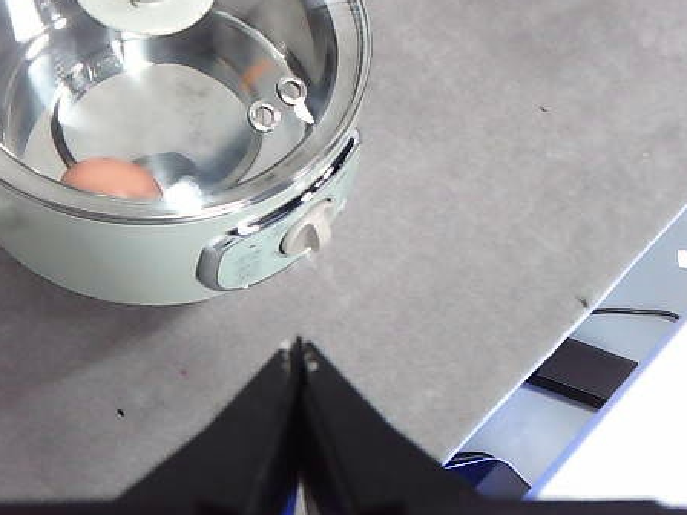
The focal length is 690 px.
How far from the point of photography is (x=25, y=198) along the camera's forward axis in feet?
1.046

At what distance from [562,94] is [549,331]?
208 mm

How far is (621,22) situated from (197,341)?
46.4 centimetres

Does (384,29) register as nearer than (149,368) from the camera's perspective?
No

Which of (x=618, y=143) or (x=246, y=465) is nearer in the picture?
(x=246, y=465)

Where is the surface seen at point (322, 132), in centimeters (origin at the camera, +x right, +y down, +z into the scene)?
(-1.1, -6.6, 36.6)

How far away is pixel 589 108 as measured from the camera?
58.1 centimetres

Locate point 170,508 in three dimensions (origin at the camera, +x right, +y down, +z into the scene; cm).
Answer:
(-1.4, 2.1, 5.8)

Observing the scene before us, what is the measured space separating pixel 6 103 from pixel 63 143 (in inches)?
2.12

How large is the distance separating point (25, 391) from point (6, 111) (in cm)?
16.7

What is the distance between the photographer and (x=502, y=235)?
51.8cm

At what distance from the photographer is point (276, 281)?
0.471 meters

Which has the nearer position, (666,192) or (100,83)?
(100,83)

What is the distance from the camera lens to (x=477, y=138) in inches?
21.58

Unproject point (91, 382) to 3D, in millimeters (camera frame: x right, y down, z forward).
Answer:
(-154, 77, 422)

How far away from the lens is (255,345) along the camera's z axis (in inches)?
17.74

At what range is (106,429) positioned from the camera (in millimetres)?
414

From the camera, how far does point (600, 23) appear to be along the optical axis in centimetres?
62.0

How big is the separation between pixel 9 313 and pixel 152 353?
0.093 m

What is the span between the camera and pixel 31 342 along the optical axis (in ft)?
1.391

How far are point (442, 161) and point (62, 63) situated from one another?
28.0 cm

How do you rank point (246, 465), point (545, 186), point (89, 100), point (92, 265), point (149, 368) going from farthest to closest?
point (545, 186) > point (89, 100) > point (149, 368) > point (92, 265) > point (246, 465)

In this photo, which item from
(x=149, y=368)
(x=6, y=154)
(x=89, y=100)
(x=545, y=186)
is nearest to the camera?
(x=6, y=154)
